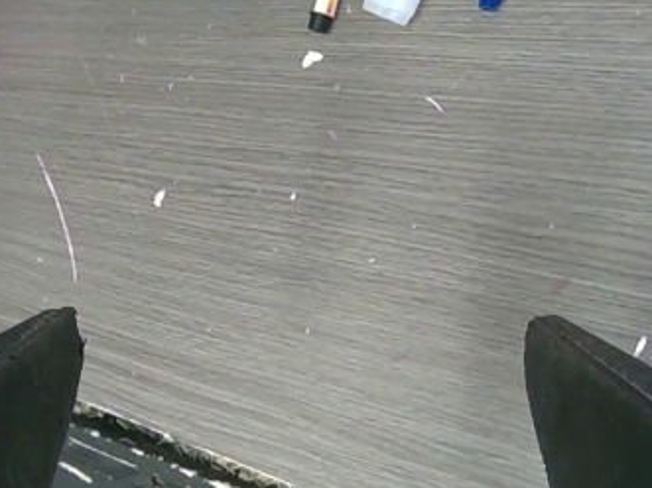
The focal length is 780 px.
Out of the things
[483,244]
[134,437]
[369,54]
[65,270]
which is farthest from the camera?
[65,270]

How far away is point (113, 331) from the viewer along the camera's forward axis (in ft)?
1.325

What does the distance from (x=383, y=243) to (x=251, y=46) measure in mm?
118

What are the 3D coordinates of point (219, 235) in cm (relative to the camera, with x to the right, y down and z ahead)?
(-5.1, -0.4, 37.2)

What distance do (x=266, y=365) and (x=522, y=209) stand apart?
13.6cm

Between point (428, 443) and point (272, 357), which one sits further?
point (272, 357)

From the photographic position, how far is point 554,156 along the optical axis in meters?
0.297

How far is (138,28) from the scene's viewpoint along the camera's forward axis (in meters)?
0.404

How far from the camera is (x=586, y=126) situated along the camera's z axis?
291mm

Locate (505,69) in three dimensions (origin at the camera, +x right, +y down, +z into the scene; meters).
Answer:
(0.071, -0.069, 0.307)

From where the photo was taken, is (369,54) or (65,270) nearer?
(369,54)

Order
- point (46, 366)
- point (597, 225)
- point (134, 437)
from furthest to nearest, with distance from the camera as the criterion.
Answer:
point (134, 437) > point (597, 225) > point (46, 366)

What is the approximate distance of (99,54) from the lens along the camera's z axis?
16.42 inches

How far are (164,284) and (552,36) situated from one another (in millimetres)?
216

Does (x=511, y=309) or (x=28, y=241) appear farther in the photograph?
(x=28, y=241)

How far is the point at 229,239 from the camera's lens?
36.9 cm

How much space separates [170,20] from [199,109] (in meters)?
0.052

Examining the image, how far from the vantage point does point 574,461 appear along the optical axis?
12.3 cm

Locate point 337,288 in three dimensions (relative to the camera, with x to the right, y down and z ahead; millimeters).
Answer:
(5, 19, 340)

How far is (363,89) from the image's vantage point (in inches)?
13.30

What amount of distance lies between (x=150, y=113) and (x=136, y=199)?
4.5 cm

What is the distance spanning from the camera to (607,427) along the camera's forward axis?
0.358 ft

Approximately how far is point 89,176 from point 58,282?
6.2cm
